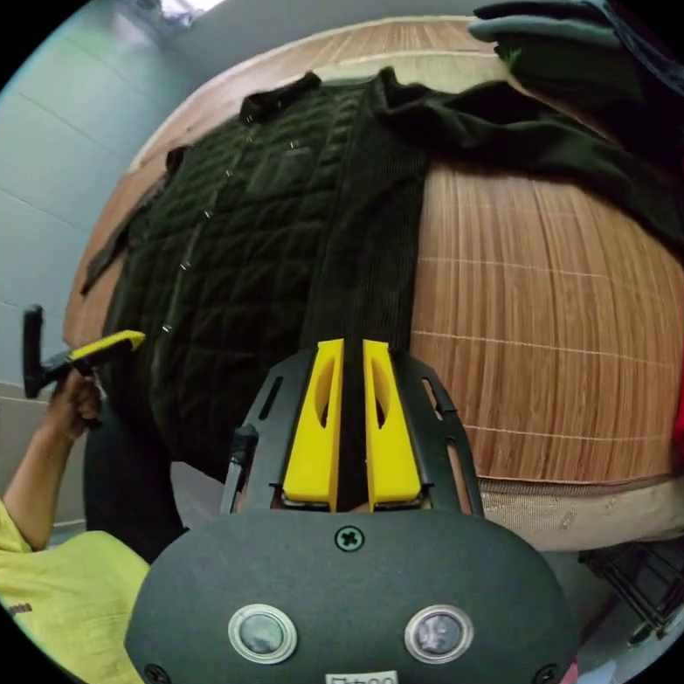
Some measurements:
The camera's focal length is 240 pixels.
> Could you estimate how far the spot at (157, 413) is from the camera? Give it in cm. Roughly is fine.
Roughly 29 centimetres.
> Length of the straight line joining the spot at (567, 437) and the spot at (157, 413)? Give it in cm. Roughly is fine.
Just about 48 centimetres.
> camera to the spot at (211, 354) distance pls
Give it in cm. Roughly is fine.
That's 26 centimetres.
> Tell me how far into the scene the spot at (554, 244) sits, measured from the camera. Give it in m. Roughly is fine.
That's 0.17 metres.
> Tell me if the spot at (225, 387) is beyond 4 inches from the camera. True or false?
True.
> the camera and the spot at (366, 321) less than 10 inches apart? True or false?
True.
